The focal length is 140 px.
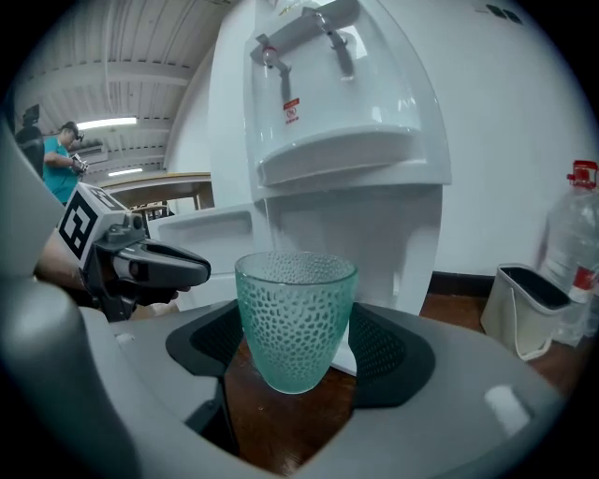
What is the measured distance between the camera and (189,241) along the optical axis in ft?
0.970

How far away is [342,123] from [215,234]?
1.081 feet

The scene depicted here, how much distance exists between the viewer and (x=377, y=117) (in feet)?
0.424

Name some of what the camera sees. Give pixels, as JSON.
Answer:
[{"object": "person", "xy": [65, 154]}, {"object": "dimpled green glass", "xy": [295, 319]}]

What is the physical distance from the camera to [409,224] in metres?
0.165

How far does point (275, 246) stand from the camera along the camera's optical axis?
1.006 ft

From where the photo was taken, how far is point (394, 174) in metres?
0.121

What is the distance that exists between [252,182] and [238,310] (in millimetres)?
231

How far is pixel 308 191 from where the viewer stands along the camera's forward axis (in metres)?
0.182

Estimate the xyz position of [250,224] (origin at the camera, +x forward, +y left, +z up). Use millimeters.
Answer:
(308, 109, 22)

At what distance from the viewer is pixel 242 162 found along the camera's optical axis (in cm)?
55.4

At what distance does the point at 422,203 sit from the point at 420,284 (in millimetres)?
117

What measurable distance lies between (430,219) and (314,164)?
0.528 feet

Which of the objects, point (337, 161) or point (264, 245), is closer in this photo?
point (337, 161)

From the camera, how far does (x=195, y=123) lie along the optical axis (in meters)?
1.405

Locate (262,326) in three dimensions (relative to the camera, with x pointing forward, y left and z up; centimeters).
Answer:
(6.0, 1.8, -4.5)

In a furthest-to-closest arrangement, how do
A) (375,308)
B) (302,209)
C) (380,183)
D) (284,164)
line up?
(302,209) > (284,164) > (380,183) > (375,308)

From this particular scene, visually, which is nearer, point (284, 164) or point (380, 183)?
point (380, 183)
